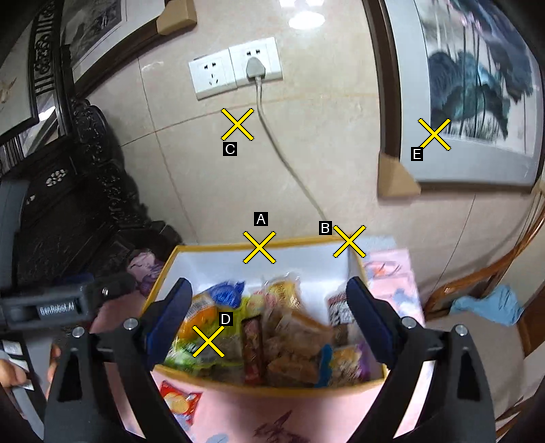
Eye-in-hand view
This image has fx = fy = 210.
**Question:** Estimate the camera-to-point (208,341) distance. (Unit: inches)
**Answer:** 10.5 inches

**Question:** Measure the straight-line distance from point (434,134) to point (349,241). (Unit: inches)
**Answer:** 11.0 inches

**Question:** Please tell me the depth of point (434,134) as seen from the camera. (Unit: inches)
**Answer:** 11.1 inches

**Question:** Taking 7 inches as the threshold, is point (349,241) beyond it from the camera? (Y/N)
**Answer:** Y

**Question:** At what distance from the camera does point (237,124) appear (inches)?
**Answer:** 14.7 inches

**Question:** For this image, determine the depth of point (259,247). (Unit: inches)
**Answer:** 13.7 inches

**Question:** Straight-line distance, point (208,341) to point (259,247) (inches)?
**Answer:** 6.9 inches

